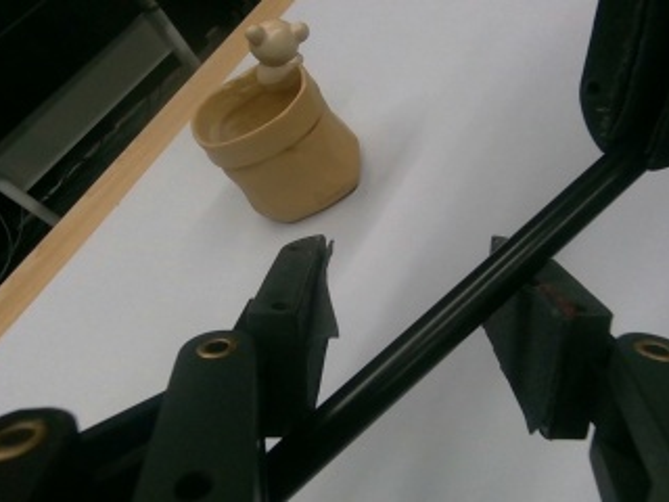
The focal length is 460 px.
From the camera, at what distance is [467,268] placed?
239 millimetres

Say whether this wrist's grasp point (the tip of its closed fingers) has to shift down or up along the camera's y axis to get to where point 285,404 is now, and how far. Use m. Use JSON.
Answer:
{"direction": "down", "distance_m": 0.018}

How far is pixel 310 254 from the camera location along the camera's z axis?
100 mm

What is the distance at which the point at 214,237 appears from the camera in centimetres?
33.3

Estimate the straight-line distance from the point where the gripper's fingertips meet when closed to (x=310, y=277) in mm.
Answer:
31

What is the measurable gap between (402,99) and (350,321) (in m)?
0.18

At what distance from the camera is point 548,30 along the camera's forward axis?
0.31 m

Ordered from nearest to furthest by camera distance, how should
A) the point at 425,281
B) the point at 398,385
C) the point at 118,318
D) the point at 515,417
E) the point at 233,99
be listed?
1. the point at 398,385
2. the point at 515,417
3. the point at 425,281
4. the point at 233,99
5. the point at 118,318

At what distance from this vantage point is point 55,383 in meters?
0.32

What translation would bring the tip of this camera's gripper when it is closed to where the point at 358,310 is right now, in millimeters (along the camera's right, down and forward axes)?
(-3, 26, 139)

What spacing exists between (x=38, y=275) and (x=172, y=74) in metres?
1.48

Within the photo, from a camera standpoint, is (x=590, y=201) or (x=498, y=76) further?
(x=498, y=76)

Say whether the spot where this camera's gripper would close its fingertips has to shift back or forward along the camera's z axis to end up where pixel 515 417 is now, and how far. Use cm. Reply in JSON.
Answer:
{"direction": "forward", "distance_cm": 7.9}

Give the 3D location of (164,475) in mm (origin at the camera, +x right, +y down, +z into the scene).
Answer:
(-18, 24, 49)

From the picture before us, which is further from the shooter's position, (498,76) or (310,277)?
(498,76)

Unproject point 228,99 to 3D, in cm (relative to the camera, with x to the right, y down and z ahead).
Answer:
(-6.7, -9.6, 29.3)

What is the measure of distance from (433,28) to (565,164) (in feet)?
0.61

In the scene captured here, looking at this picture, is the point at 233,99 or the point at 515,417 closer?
the point at 515,417

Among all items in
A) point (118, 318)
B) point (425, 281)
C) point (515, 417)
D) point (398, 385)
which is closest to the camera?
point (398, 385)

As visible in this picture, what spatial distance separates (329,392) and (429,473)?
0.06 metres

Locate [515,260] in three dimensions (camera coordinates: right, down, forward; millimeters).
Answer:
(32, 2, 77)

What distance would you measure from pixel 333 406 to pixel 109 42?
1.76 metres

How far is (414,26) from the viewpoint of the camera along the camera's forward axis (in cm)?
38.0

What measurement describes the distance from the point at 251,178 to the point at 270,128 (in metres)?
0.04

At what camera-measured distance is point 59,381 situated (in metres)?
0.32

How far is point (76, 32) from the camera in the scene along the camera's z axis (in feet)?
4.75

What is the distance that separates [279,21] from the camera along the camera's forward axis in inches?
9.98
